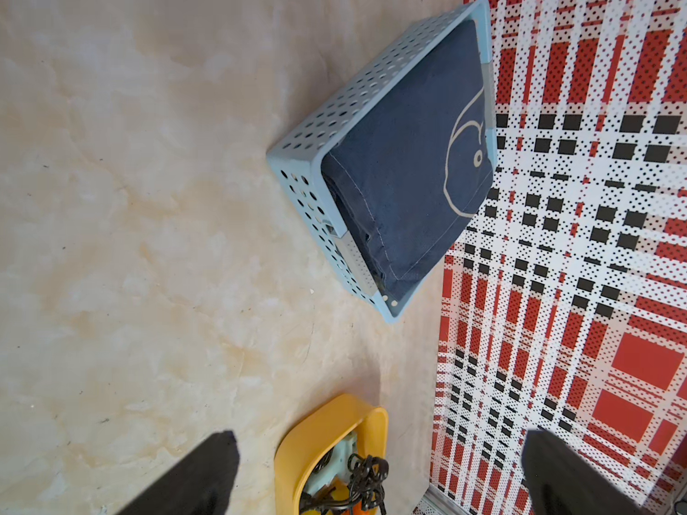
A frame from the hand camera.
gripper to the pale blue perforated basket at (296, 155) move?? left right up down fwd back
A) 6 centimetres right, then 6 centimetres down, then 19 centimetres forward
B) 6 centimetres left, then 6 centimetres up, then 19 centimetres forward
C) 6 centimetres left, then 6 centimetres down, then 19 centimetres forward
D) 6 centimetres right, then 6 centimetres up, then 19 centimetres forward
B) 6 centimetres left, then 6 centimetres up, then 19 centimetres forward
